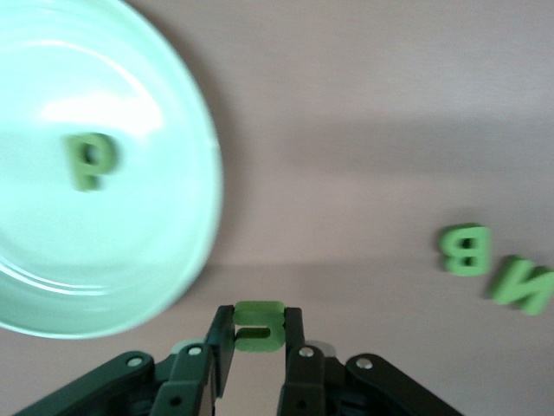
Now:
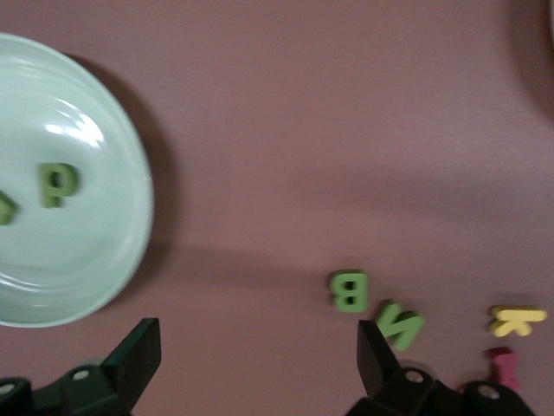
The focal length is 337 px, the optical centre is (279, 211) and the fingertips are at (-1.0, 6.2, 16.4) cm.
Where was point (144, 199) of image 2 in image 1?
[208, 171]
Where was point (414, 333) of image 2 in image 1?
[548, 293]
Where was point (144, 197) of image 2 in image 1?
[208, 168]
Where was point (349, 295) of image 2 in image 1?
[467, 255]
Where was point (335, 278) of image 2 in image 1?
[447, 235]
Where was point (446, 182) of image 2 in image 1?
out of view
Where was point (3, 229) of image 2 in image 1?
[31, 222]
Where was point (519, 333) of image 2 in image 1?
out of view
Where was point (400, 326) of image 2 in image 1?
[530, 286]
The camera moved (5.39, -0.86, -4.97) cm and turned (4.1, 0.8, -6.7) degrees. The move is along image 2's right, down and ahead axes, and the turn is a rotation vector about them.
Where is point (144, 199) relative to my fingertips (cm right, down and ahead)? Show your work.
Same point in image 1: (208, 171)
Lens distortion: small
With the camera's turn undone = (208, 171) rotated by (-4.1, -0.8, 6.7) degrees = (207, 187)
Parallax in x = 207 - 144 = 63 px
Pixels from centre = 207 - 279 = -72 px
Depth = (focal length · move right - pixels from centre · move ahead) / parallax = (337 · 5.39 - (-72) · (-4.97)) / 63 = (1816.43 - 357.84) / 63 = 1458.59 / 63 = 23.2 cm
Right of the camera = (x - centre x) · depth / focal length = (144 - 279) · 23.2 / 337 = -9.3 cm
Down from the camera = (y - centre y) · depth / focal length = (199 - 211) · 23.2 / 337 = -0.8 cm
Offset = (right, down, depth) - fingertips = (-9.3, -0.8, 23.2) - (-1.0, 6.2, 16.4) = (-8.3, -7.0, 6.8) cm
Between the fingers? no
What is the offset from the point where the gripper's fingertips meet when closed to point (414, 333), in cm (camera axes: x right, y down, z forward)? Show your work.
Same point in image 1: (548, 293)
Lens distortion: small
With the camera's turn undone = (548, 293) rotated by (-4.1, -0.8, 6.7) degrees = (534, 349)
Parallax in x = 534 - 414 = 120 px
Pixels from centre = 534 - 279 = 255 px
Depth = (focal length · move right - pixels from centre · move ahead) / parallax = (337 · 5.39 - 255 · (-4.97)) / 120 = (1816.43 - (-1267.35)) / 120 = 3083.78 / 120 = 25.7 cm
Right of the camera = (x - centre x) · depth / focal length = (414 - 279) · 25.7 / 337 = 10.3 cm
Down from the camera = (y - centre y) · depth / focal length = (333 - 211) · 25.7 / 337 = 9.3 cm
Offset = (right, down, depth) - fingertips = (10.3, 9.3, 25.7) - (-1.0, 6.2, 16.4) = (11.3, 3.1, 9.3) cm
Between the fingers? no
